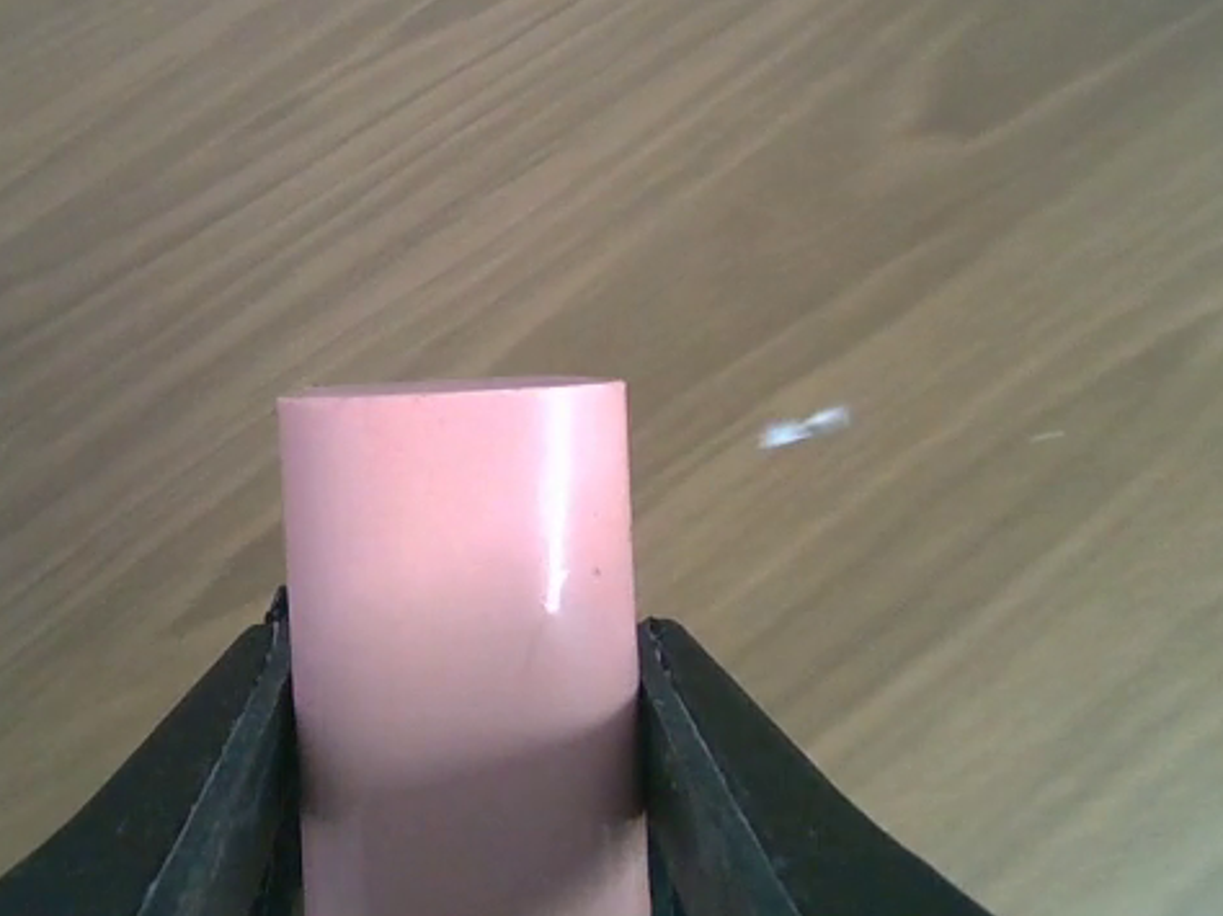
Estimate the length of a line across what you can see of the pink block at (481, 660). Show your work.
True size ~ 2.8 cm
Opposite edges: (294, 669), (636, 653)
Apparent size = sqrt((636 - 294)**2 + (669 - 653)**2) = 342 px
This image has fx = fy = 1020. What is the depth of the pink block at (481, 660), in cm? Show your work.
Distance from the camera = focal length * true size / apparent size = 1020 * 2.8 / 342 = 8.4 cm
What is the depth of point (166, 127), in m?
0.239
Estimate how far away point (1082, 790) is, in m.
0.181
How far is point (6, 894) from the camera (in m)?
0.053
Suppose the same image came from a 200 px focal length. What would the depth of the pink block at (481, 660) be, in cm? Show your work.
Distance from the camera = focal length * true size / apparent size = 200 * 2.8 / 342 = 1.6 cm
